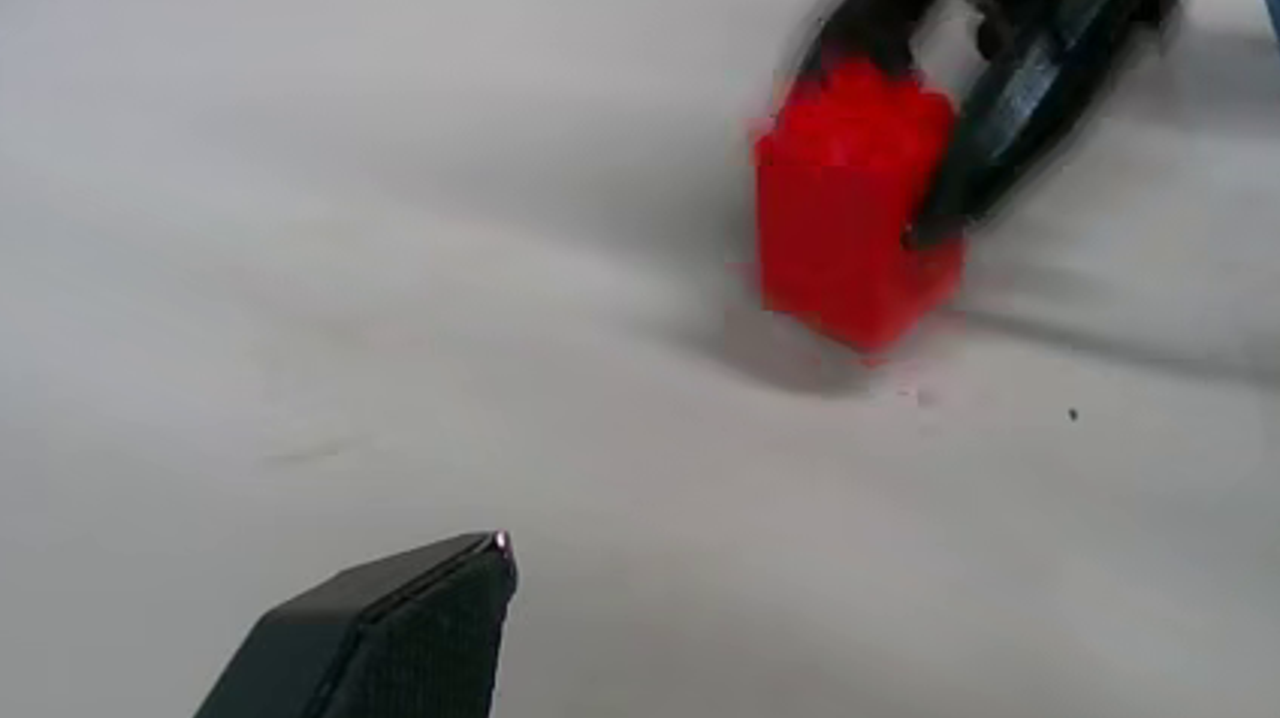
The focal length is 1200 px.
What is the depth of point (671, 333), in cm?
23.6
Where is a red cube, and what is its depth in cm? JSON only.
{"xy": [858, 140], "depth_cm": 21.1}
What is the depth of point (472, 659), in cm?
9.0
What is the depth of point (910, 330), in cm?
24.2
